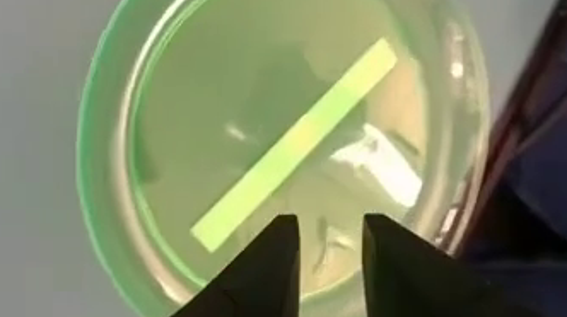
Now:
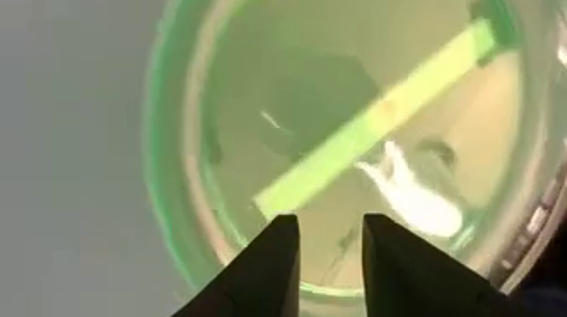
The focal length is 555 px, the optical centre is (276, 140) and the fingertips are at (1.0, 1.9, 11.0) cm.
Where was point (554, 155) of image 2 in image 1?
[459, 162]
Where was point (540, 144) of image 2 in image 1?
[447, 150]
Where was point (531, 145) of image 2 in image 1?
[440, 151]
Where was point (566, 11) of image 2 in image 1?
[451, 26]
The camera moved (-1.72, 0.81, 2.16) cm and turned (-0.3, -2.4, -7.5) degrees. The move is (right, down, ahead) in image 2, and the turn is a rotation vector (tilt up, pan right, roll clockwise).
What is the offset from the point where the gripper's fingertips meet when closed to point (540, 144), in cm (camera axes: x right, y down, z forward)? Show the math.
Match in image 1: (447, 150)
Lens distortion: small
With the camera's turn undone = (447, 150) rotated by (0.3, 2.4, 7.5) degrees = (470, 171)
Parallax in x = 470 - 540 = -70 px
Pixels from centre = 470 - 276 = 194 px
Depth = (focal length * move right - pixels from centre * move ahead) / parallax = (555 * (-1.72) - 194 * 2.16) / (-70) = (-954.6 - 419.04) / (-70) = -1373.64 / (-70) = 19.6 cm
Right of the camera = (x - centre x) * depth / focal length = (540 - 276) * 19.6 / 555 = 9.3 cm
Down from the camera = (y - centre y) * depth / focal length = (144 - 140) * 19.6 / 555 = 0.1 cm
From the fingertips = (right, down, depth) - fingertips = (9.3, 0.1, 19.6) - (1.0, 1.9, 11.0) = (8.3, -1.8, 8.6) cm
Between the fingers? no
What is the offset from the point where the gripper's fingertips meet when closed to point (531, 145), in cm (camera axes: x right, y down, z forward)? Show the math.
Match in image 1: (440, 151)
Lens distortion: small
With the camera's turn undone = (440, 151) rotated by (0.3, 2.4, 7.5) degrees = (463, 171)
Parallax in x = 463 - 531 = -68 px
Pixels from centre = 463 - 276 = 187 px
Depth = (focal length * move right - pixels from centre * move ahead) / parallax = (555 * (-1.72) - 187 * 2.16) / (-68) = (-954.6 - 403.92) / (-68) = -1358.52 / (-68) = 20.0 cm
Right of the camera = (x - centre x) * depth / focal length = (531 - 276) * 20.0 / 555 = 9.2 cm
Down from the camera = (y - centre y) * depth / focal length = (145 - 140) * 20.0 / 555 = 0.2 cm
From the fingertips = (right, down, depth) - fingertips = (9.2, 0.2, 20.0) - (1.0, 1.9, 11.0) = (8.2, -1.7, 9.0) cm
Between the fingers? no
